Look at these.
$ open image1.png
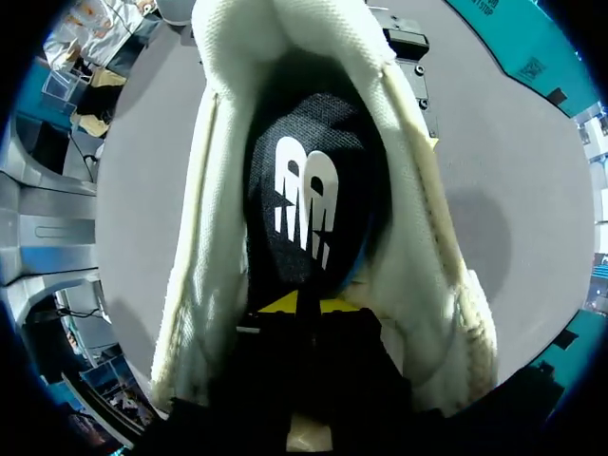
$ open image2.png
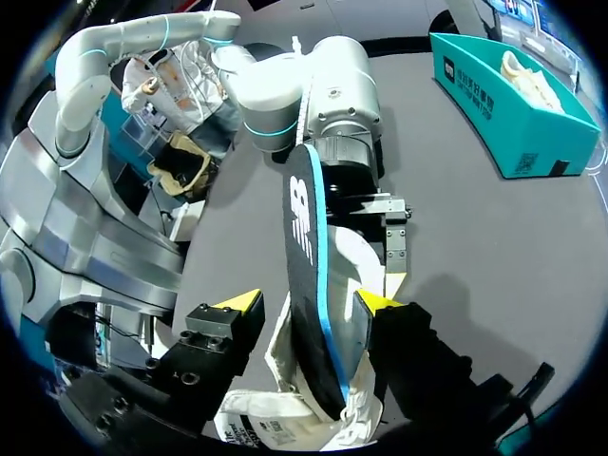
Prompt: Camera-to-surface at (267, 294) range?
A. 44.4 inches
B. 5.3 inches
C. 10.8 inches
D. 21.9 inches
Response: C.

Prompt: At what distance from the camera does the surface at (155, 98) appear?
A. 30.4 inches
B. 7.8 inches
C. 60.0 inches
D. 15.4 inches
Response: A.

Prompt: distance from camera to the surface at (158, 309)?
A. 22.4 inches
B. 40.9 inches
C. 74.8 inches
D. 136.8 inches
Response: A.

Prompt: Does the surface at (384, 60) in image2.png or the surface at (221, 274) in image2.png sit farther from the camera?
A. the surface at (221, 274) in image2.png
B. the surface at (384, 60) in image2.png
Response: B.

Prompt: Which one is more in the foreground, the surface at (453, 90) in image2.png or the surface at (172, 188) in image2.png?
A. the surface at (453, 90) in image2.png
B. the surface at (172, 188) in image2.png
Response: A.

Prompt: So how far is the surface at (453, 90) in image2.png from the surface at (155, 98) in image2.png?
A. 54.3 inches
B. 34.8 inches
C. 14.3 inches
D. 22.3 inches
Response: A.

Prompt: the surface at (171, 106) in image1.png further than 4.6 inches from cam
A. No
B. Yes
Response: B.

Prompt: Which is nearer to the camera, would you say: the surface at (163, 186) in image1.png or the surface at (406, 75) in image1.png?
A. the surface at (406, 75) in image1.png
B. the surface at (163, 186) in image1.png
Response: A.

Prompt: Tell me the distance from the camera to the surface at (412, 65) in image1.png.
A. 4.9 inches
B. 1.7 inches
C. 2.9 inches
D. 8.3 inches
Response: C.

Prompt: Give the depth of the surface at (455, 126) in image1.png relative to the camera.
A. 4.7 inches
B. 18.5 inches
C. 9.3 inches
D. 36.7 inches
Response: A.

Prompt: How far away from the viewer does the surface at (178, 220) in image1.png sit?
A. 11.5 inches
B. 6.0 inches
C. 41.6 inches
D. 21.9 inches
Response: B.

